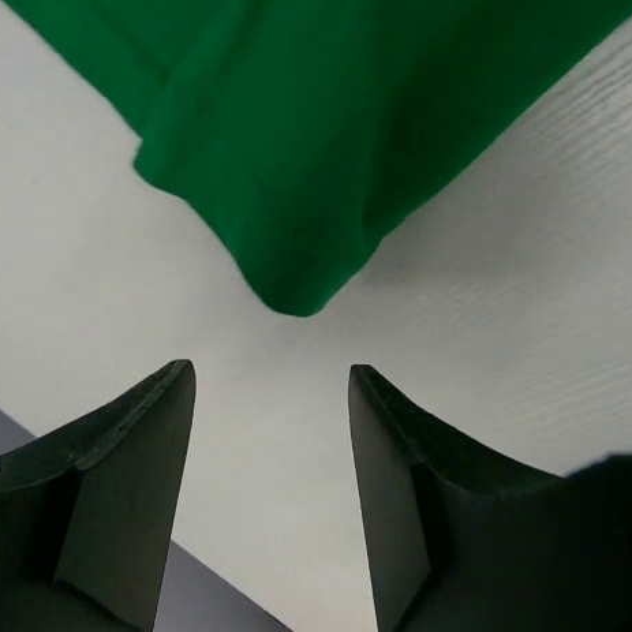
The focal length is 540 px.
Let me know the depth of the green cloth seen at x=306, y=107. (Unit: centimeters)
13.6 centimetres
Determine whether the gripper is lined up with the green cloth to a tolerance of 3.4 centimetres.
no
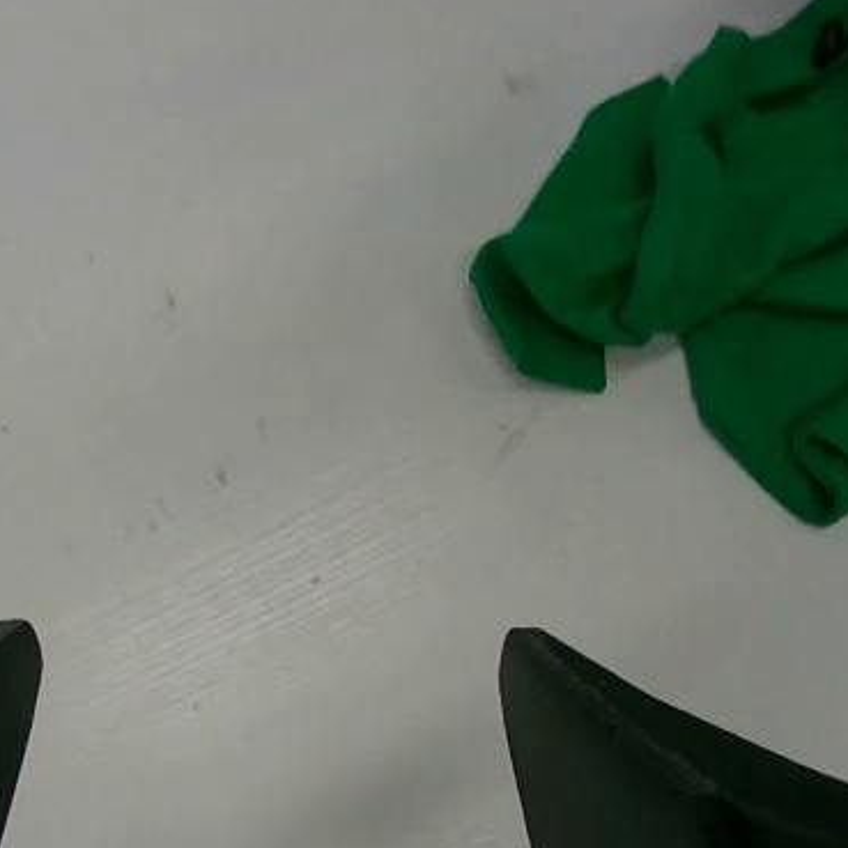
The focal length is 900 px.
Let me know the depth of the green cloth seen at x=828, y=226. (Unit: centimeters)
36.8 centimetres
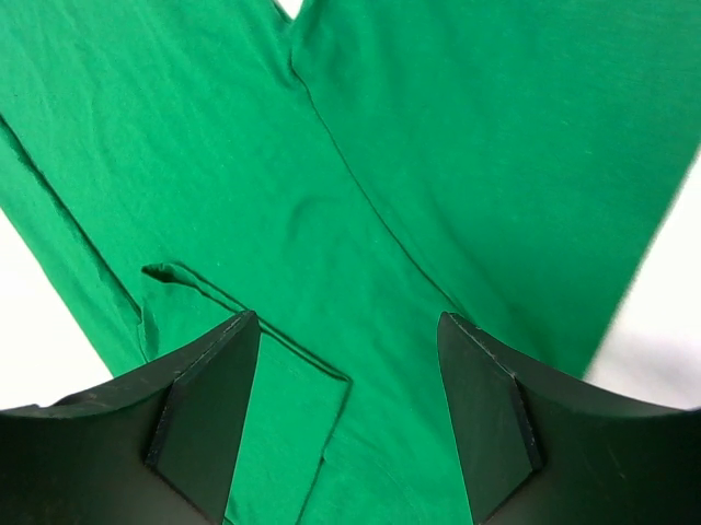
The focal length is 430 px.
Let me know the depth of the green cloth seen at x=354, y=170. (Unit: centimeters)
21.6 centimetres
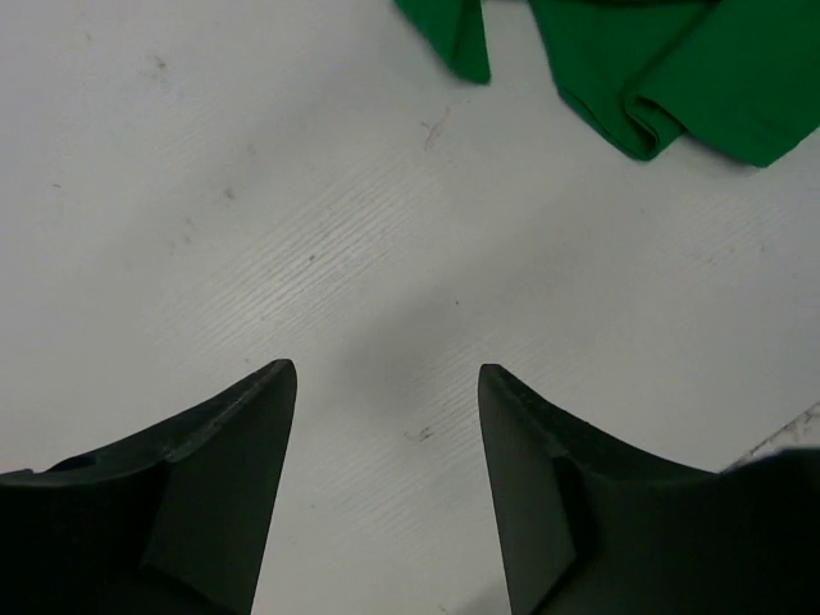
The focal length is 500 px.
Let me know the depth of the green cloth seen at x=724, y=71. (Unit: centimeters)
29.0 centimetres
